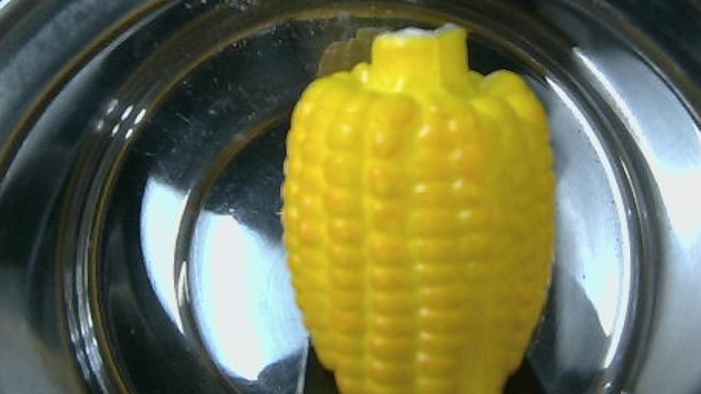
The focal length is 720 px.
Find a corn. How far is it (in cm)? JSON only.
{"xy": [419, 183], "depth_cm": 11.2}
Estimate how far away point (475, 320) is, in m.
0.119
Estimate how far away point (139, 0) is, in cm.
16.9
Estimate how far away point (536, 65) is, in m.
0.227
